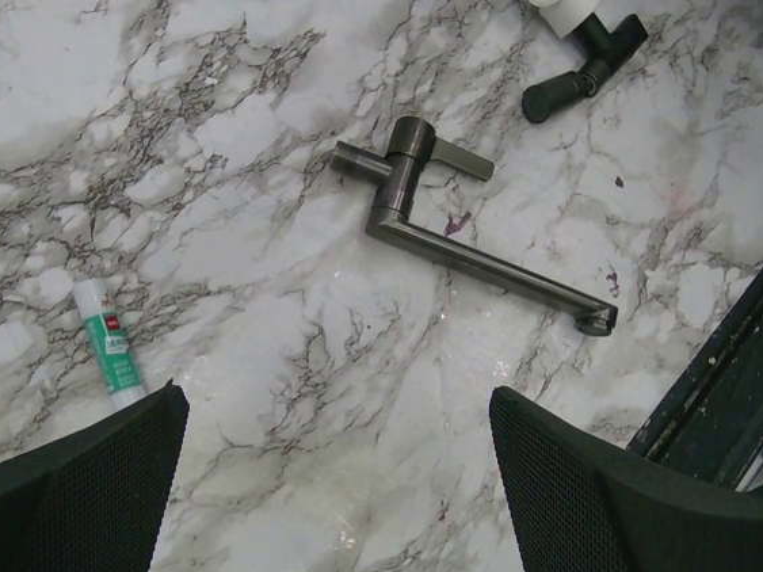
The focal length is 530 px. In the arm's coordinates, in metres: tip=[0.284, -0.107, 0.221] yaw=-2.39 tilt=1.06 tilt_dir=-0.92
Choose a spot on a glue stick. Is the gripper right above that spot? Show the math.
Glue stick: pixel (109, 355)
Where the gripper would land: (292, 415)
Offset right in the image ≈ -0.111 m
Offset up in the image ≈ 0.034 m
Image right, in the arm's axes = (cos(yaw), sin(yaw)) = (cos(-2.39), sin(-2.39)) = (-0.731, -0.683)
Image up, in the arm's axes = (-sin(yaw), cos(yaw)) = (0.683, -0.731)
Move = offset right × image right + offset up × image up = -0.111 × (-0.731, -0.683) + 0.034 × (0.683, -0.731) = (0.104, 0.051) m
Goal = tip + move = (0.284, -0.107) + (0.104, 0.051) = (0.388, -0.056) m
Length of the move = √(0.104² + 0.051²) = 0.116 m
Lined up (within 0.02 m)? 0.116 ≥ 0.02, so no
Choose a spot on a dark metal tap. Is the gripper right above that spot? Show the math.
Dark metal tap: pixel (476, 259)
Where the gripper would land: (292, 415)
Offset right in the image ≈ 0.120 m
Offset up in the image ≈ 0.105 m
Image right, in the arm's axes = (cos(yaw), sin(yaw)) = (cos(-2.39), sin(-2.39)) = (-0.731, -0.683)
Image up, in the arm's axes = (-sin(yaw), cos(yaw)) = (0.683, -0.731)
Move = offset right × image right + offset up × image up = 0.120 × (-0.731, -0.683) + 0.105 × (0.683, -0.731) = (-0.016, -0.159) m
Goal = tip + move = (0.284, -0.107) + (-0.016, -0.159) = (0.268, -0.266) m
Length of the move = √((-0.016)² + (-0.159)²) = 0.160 m
Lined up (within 0.02 m)? 0.160 ≥ 0.02, so no
